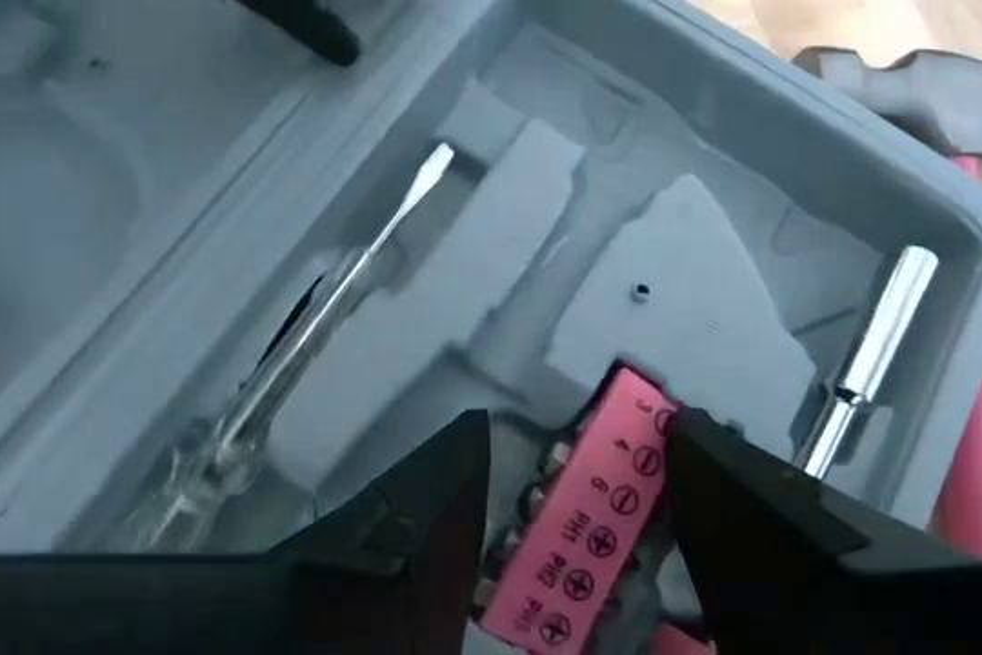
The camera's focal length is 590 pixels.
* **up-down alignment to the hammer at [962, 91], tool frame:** up: 6.0 centimeters
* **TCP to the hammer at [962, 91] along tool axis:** 5.1 centimeters
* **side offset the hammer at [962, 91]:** right: 9.3 centimeters
